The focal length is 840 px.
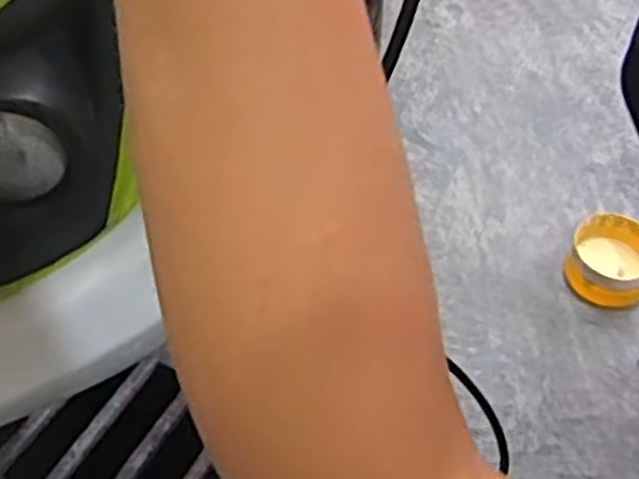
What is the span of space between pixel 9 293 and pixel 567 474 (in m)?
0.484

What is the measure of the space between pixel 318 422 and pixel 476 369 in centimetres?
60.8

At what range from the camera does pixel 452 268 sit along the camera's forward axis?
0.850m

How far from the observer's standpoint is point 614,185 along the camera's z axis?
91.9 centimetres

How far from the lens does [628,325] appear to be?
810 mm

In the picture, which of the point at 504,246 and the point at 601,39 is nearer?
the point at 504,246

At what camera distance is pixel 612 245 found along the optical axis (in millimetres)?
854

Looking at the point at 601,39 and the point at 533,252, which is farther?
the point at 601,39

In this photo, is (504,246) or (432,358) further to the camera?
(504,246)

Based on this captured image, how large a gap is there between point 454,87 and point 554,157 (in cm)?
15.2

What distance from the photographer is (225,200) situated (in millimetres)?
185

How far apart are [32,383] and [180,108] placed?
14.16 inches

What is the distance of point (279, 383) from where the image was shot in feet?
0.653

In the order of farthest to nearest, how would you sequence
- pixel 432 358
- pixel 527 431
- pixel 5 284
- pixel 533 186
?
pixel 533 186
pixel 527 431
pixel 5 284
pixel 432 358

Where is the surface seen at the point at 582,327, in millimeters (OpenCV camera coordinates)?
(253, 84, 813)

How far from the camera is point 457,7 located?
44.00 inches

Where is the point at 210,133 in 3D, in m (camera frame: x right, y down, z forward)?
(-0.024, -0.023, 0.183)

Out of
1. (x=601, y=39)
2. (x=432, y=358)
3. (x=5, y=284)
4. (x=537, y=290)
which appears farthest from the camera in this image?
(x=601, y=39)

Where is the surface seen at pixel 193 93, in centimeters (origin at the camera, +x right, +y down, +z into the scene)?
(-2.7, -3.2, 18.3)

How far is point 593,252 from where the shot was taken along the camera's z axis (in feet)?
2.844

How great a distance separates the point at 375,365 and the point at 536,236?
707mm

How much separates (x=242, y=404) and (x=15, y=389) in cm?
33.6

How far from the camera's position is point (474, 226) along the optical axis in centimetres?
89.4
